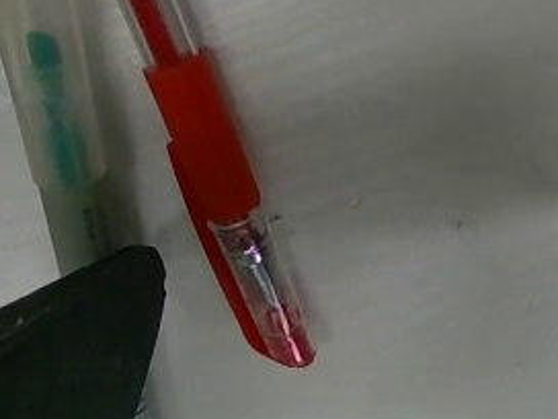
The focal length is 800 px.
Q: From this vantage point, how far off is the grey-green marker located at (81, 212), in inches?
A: approx. 5.8 in
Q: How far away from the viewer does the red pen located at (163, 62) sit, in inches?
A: approx. 5.3 in
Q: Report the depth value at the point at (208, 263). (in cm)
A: approx. 15.9 cm
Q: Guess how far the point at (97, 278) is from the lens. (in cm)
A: approx. 13.2 cm
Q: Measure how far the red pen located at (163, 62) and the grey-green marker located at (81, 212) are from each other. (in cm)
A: approx. 3.1 cm
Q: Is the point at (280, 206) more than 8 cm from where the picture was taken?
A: yes
